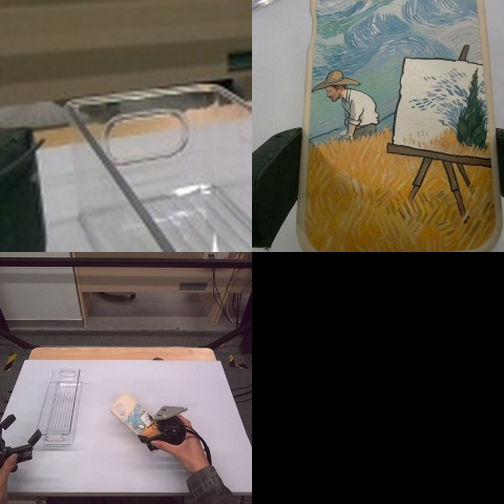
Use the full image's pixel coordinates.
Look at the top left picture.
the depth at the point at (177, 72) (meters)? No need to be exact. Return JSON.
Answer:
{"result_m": 1.65}
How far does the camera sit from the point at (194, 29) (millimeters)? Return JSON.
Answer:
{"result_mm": 1610}
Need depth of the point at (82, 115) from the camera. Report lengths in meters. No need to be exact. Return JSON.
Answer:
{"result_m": 0.33}
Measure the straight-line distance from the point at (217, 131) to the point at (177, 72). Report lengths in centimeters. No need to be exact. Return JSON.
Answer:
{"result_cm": 132}
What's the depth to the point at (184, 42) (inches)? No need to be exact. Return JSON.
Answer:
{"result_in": 64}
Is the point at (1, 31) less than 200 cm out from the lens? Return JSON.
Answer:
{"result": true}
